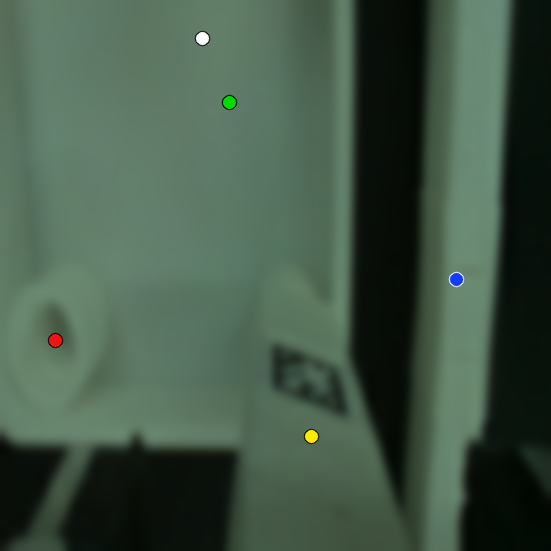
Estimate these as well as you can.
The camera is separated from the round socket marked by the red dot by 187 mm.
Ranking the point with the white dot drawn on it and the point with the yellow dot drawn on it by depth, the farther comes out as the point with the white dot drawn on it.
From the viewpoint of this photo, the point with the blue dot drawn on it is 158 mm away.
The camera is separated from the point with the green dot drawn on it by 177 mm.
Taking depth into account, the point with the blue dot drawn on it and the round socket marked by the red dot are 182 mm apart.
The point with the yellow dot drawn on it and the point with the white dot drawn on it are 123 mm apart.
